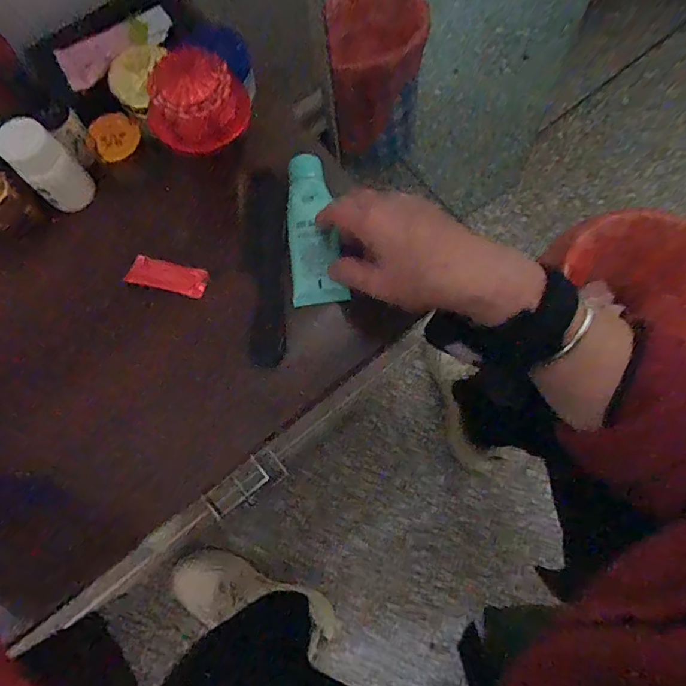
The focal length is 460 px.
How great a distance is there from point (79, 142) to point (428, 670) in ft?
2.673

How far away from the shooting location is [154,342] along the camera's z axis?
44.3cm

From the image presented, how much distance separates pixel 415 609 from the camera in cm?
73.3

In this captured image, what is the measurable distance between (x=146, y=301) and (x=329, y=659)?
0.610 m

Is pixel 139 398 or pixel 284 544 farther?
pixel 284 544

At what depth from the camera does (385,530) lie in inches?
30.33

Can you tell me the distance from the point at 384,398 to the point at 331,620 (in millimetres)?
360

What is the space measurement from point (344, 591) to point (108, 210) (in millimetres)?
648

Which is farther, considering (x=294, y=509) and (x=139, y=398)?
(x=294, y=509)

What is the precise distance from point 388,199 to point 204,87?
150mm

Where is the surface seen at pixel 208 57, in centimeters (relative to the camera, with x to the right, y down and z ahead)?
(-9.6, -20.4, 33.0)

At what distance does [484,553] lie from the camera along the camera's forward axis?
2.481ft

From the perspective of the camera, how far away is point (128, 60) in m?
0.373

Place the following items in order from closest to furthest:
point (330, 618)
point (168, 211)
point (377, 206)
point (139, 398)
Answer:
1. point (377, 206)
2. point (168, 211)
3. point (139, 398)
4. point (330, 618)

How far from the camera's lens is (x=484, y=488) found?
0.777 m

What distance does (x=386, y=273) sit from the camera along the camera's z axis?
0.989 feet

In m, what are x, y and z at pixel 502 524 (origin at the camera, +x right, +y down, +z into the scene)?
(0.264, 0.300, 0.765)

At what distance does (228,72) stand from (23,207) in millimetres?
200

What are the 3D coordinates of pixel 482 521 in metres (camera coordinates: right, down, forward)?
(0.232, 0.297, 0.770)

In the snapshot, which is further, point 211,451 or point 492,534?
point 492,534

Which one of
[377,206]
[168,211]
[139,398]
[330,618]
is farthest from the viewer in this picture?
[330,618]

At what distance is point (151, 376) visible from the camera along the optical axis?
0.450 m

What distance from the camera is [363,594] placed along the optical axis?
0.740m
